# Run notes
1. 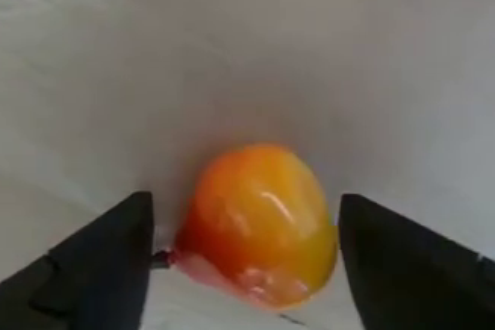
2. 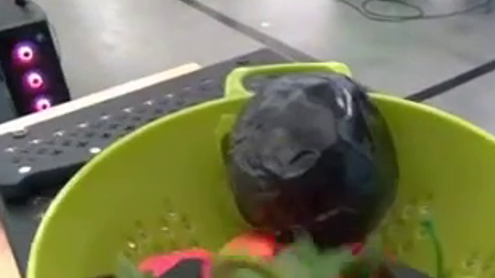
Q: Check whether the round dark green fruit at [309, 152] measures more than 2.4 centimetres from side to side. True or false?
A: True.
